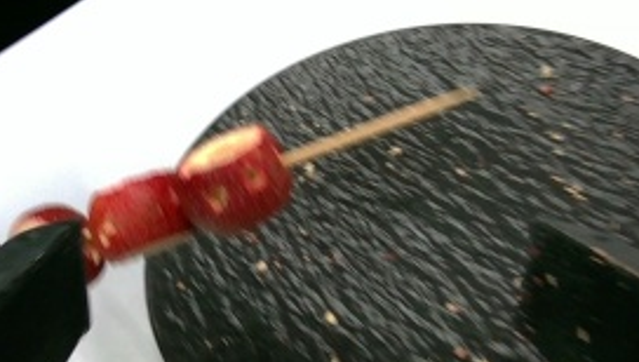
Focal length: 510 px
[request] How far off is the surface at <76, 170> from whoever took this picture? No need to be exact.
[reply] 292 mm
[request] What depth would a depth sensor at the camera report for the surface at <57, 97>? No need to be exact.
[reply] 356 mm
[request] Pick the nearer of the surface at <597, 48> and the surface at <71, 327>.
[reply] the surface at <71, 327>
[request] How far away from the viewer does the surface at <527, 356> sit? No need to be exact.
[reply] 155 mm
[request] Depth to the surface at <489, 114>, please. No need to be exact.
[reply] 222 mm
